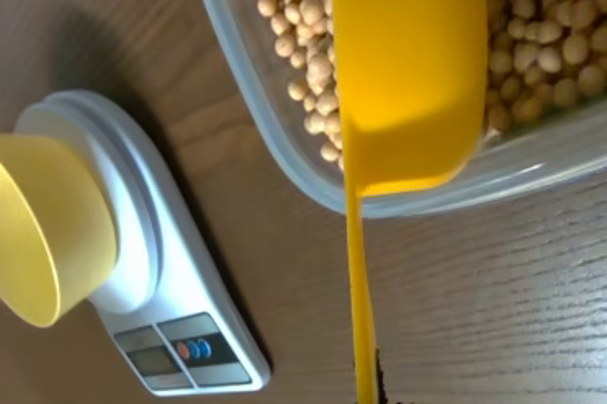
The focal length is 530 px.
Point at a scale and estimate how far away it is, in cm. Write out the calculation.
Pixel: (170, 319)
Opposite edges: (57, 94), (209, 393)
Apparent size = √((209 - 57)² + (393 - 94)²) = 335 px
Physical size ≈ 21.5 cm
Distance = focal length · physical size / apparent size = 530 · 21.5 / 335 = 34.0 cm
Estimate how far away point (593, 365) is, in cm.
21.7
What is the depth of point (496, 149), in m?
0.138
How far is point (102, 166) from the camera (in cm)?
29.9
